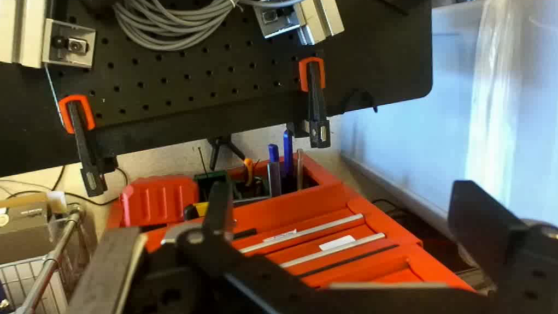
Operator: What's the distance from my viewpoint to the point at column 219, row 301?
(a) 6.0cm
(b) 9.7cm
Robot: b
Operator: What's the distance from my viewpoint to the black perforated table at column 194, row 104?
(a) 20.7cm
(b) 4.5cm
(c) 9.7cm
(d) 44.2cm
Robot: d
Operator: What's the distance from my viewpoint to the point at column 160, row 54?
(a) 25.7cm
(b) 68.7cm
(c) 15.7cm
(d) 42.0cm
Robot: d
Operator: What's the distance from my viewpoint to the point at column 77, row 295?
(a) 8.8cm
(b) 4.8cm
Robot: a
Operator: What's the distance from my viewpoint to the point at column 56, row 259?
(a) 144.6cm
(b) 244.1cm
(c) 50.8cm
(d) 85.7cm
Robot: d
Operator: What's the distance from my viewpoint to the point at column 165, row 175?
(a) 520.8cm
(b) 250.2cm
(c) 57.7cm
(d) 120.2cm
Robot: d
